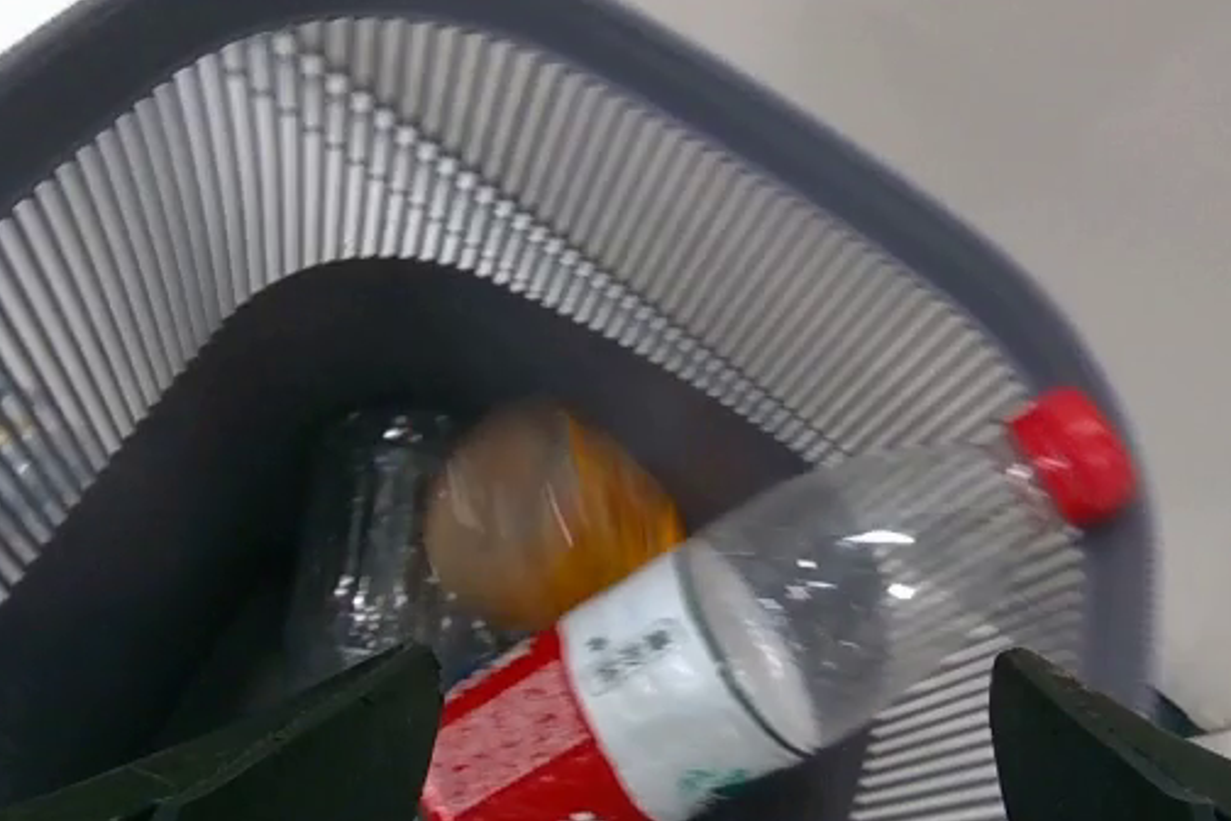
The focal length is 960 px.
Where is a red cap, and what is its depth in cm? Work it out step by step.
Position in the image: (1075, 453)
Opposite edges: (1040, 400), (1114, 512)
Apparent span = sqrt((1114 - 1040)^2 + (512 - 400)^2) = 134 px
True span ≈ 3.3 cm
Distance from the camera = focal length * true span / apparent span = 960 * 3.3 / 134 = 23.6 cm
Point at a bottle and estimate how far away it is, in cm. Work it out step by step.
Position in the image: (755, 643)
Opposite edges: (670, 552), (797, 763)
Apparent span = sqrt((797 - 670)^2 + (763 - 552)^2) = 246 px
True span ≈ 6.2 cm
Distance from the camera = focal length * true span / apparent span = 960 * 6.2 / 246 = 24.2 cm
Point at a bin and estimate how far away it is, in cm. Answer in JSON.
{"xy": [255, 204], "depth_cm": 23.1}
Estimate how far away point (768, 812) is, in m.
0.32
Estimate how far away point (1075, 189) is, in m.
0.40
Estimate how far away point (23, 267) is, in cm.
17.8
